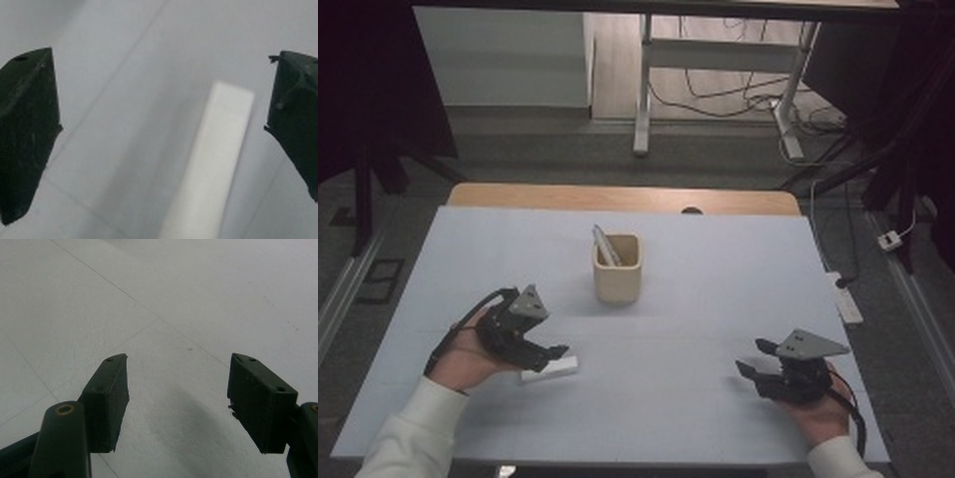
[request] What's the 3D distance pixel [35, 32] to the white block near [199, 195] in centimetres?
[reply] 12.1 centimeters
[request] dist pixel [124, 110] to pixel [197, 39] in centimetres?
[reply] 5.4 centimeters
[request] Please determine whether pixel [121, 80] is closer to the camera than the white block near [199, 195]. True or false?
[reply] False
[request] I want to know how far pixel [255, 228] is from the camera. Answer in centimetres.
[reply] 15.9 centimeters
[request] Looking at this photo, what's the depth of pixel [197, 39] in centimetres?
[reply] 18.2 centimeters
[request] Guess how far pixel [94, 217] is from the lens. Answer in centimetres.
[reply] 16.0 centimeters
[request] How far does pixel [35, 32] lie from the point of view of this shot in centimetres?
[reply] 18.3 centimeters
[request] Tell me the distance between the camera and pixel [124, 110]. Answer in centimetres.
[reply] 17.3 centimeters
